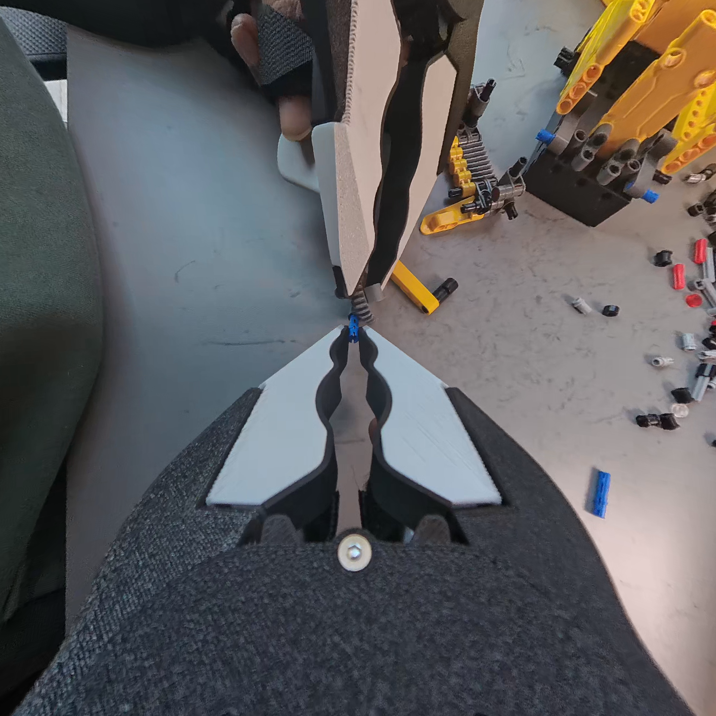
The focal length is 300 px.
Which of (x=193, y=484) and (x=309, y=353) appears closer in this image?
(x=193, y=484)

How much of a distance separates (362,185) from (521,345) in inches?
4.96

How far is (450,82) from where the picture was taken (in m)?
0.130

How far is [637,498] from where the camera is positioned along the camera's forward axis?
0.167 m

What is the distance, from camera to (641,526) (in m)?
0.165

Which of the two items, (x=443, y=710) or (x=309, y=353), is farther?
(x=309, y=353)

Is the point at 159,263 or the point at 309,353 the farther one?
the point at 159,263

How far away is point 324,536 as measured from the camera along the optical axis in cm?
14.8

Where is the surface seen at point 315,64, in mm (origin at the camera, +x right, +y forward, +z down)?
(-14, 99, -97)

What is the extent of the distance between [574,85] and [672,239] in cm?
12.3

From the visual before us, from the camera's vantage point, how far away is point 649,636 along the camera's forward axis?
0.513 ft

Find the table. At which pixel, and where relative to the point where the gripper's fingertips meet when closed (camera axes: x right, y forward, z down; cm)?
(503,348), offset (8.4, 2.1, 0.9)

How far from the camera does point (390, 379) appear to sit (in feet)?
0.326

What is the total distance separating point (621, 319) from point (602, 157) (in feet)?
0.306

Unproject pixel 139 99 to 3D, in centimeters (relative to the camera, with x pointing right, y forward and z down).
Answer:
(-12.7, 17.4, -15.0)

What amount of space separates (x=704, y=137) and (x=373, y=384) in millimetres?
198

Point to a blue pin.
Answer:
[353,328]

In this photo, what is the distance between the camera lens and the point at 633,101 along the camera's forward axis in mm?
143

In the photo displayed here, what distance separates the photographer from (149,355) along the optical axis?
154mm
